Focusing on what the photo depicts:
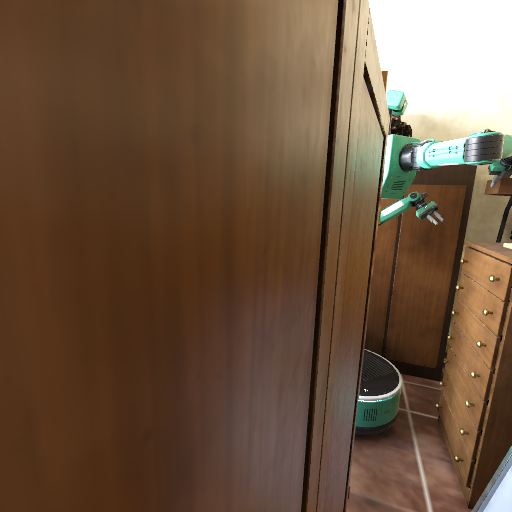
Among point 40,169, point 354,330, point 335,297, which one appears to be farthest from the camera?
point 354,330

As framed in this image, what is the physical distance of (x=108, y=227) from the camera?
0.08 meters

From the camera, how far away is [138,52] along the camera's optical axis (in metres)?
0.08

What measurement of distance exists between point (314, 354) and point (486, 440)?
1.38 m

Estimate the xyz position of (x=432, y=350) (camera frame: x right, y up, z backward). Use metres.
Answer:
(1.277, -0.684, -2.079)

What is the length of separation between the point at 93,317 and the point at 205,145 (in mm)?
70

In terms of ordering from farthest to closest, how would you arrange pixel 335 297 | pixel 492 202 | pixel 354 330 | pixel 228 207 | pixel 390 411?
pixel 492 202 > pixel 390 411 > pixel 354 330 > pixel 335 297 > pixel 228 207

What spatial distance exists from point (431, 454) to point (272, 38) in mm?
1982

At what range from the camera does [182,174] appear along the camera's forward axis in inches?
3.88

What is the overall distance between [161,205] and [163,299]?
31 millimetres

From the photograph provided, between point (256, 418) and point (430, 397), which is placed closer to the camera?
point (256, 418)

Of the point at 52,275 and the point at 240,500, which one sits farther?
the point at 240,500

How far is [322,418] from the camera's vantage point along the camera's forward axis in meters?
0.37

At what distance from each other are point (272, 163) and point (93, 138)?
107 mm

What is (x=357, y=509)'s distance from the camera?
121.4cm

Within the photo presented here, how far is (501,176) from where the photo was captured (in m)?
1.25

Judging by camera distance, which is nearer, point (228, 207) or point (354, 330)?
point (228, 207)

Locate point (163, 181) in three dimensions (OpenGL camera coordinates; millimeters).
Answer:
(-29, 24, -91)

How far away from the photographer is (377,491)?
4.240ft

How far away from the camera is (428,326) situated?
2061 mm

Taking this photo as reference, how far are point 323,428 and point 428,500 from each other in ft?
4.53

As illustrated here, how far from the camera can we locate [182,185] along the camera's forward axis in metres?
0.10

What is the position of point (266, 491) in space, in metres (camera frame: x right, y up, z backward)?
(0.008, -0.179, -0.219)
